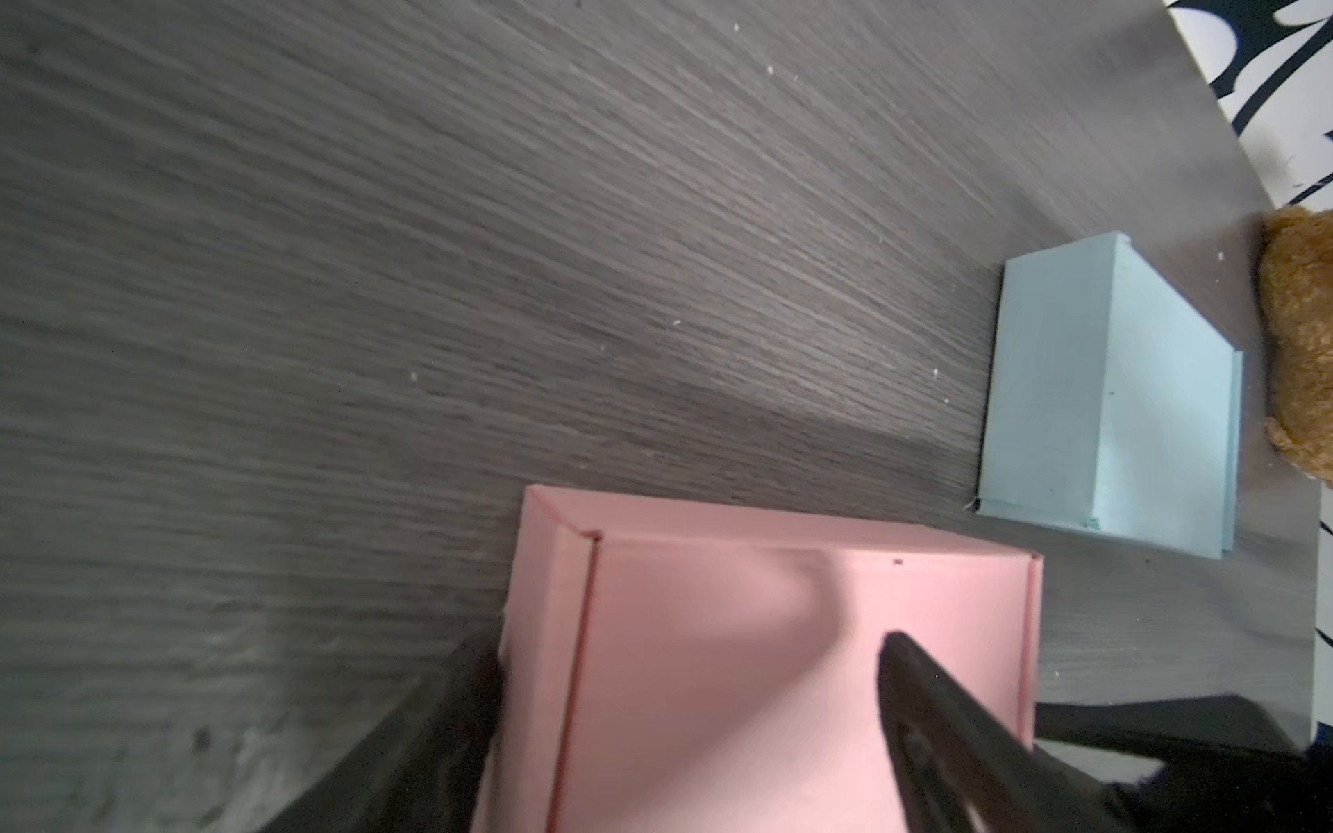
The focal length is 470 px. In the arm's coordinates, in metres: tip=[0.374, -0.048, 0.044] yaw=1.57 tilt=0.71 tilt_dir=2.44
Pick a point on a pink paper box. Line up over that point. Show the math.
Pink paper box: pixel (696, 623)
Spot straight below the gripper: (679, 666)
Gap right in the picture ≈ -0.003 m
Gap up in the picture ≈ 0.013 m
Picture right, in the arm's axes = (cos(yaw), sin(yaw)) = (cos(1.57), sin(1.57)) = (0.001, 1.000)
Picture up, in the arm's axes = (-sin(yaw), cos(yaw)) = (-1.000, 0.001)
Move = gap right * picture right + gap up * picture up = -0.003 * (0.001, 1.000) + 0.013 * (-1.000, 0.001) = (-0.013, -0.003) m
Goal = tip + move = (0.374, -0.048) + (-0.013, -0.003) = (0.361, -0.051) m
Distance to move = sqrt((-0.013)^2 + (-0.003)^2) = 0.013 m
Already lined up (within 0.02 m)? 0.013 < 0.02, so yes
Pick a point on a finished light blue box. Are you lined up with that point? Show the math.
Finished light blue box: pixel (1113, 418)
Spot straight below the gripper: (679, 666)
Gap right in the picture ≈ 0.169 m
Gap up in the picture ≈ 0.046 m
Picture right, in the arm's axes = (cos(yaw), sin(yaw)) = (cos(1.57), sin(1.57)) = (0.001, 1.000)
Picture up, in the arm's axes = (-sin(yaw), cos(yaw)) = (-1.000, 0.001)
Move = gap right * picture right + gap up * picture up = 0.169 * (0.001, 1.000) + 0.046 * (-1.000, 0.001) = (-0.046, 0.169) m
Goal = tip + move = (0.374, -0.048) + (-0.046, 0.169) = (0.328, 0.121) m
Distance to move = sqrt((-0.046)^2 + 0.169^2) = 0.175 m
Lined up (within 0.02 m)? 0.175 >= 0.02, so no
